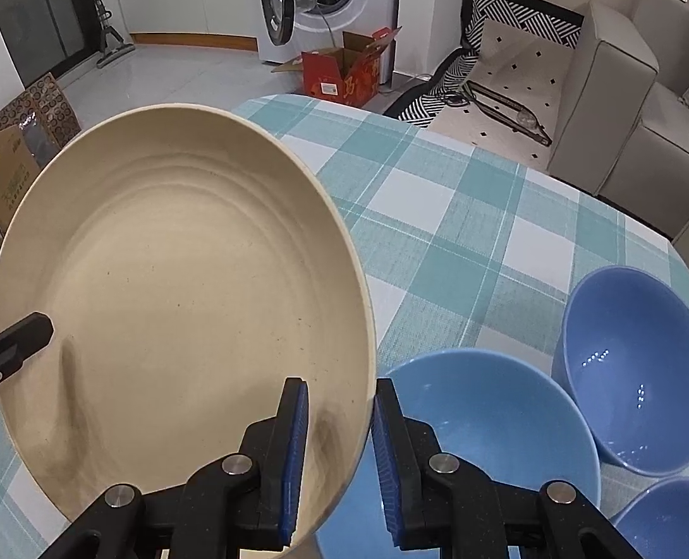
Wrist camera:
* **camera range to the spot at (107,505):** 59 millimetres.
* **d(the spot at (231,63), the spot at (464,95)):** 1057 millimetres.
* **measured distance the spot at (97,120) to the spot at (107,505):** 1840 millimetres.
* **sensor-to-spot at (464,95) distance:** 1351 millimetres.
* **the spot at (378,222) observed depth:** 388 millimetres.
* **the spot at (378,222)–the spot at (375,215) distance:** 10 millimetres.
